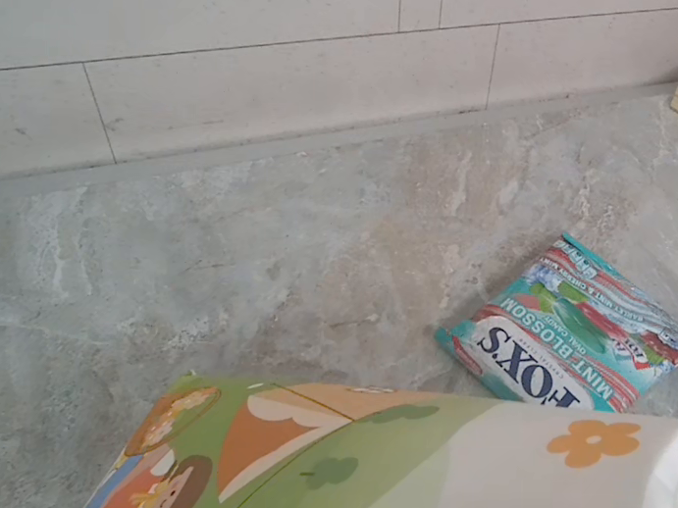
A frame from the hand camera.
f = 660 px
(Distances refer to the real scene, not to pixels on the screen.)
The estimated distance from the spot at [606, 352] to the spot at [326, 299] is 20.7 cm.
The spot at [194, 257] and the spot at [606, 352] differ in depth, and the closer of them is the spot at [606, 352].
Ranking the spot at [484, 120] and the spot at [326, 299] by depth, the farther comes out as the spot at [484, 120].
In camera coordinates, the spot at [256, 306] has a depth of 49.3 cm.
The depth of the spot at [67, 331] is 48.6 cm.
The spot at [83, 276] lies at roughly 51.3 cm from the camera.
